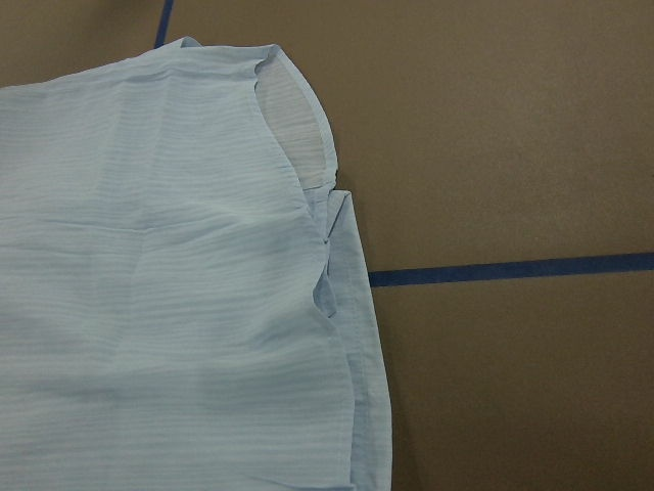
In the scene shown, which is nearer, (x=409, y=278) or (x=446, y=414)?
(x=446, y=414)

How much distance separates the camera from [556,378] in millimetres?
242

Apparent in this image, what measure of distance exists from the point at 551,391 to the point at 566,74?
0.205 metres

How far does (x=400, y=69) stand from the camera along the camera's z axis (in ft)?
1.152

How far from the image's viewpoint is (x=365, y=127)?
0.339 meters

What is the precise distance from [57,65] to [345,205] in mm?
351

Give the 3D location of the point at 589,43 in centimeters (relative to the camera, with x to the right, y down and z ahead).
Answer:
(17.6, -13.5, 31.7)

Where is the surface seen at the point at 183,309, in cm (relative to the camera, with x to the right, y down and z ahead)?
(-9.5, 4.3, 31.1)

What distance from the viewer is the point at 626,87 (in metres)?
0.297

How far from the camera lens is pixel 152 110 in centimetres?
40.4

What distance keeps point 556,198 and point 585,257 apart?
39 mm

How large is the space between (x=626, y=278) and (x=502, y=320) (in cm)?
6.9

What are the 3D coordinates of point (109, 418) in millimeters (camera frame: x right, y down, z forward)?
(-136, 109, 294)

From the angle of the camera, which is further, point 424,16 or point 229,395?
point 424,16

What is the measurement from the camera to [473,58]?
337 mm

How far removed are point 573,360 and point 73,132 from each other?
426 mm

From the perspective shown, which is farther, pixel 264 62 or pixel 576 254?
pixel 264 62

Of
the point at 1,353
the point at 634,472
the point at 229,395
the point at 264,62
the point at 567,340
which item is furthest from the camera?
the point at 264,62

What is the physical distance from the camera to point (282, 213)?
1.069ft

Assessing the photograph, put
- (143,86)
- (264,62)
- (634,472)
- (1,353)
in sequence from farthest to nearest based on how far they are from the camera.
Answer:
(143,86) → (264,62) → (1,353) → (634,472)

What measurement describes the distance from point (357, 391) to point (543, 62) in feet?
0.818

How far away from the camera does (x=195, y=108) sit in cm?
39.2

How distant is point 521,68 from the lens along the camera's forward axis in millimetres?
323
